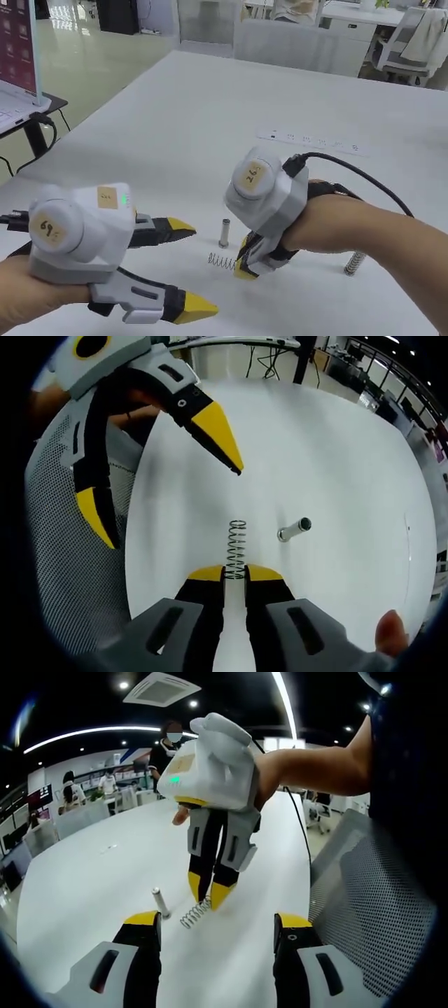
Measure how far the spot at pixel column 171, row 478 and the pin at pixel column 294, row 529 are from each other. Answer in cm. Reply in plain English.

approx 16.7 cm

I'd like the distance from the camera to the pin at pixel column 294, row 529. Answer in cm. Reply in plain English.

I'd say 12.0 cm.

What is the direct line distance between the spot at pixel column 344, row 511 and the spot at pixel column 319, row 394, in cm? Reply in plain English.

39.8 cm

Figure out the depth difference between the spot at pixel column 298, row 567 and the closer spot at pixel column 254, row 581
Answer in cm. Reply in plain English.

About 6.7 cm.

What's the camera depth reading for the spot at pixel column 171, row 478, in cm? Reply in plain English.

19.4 cm.

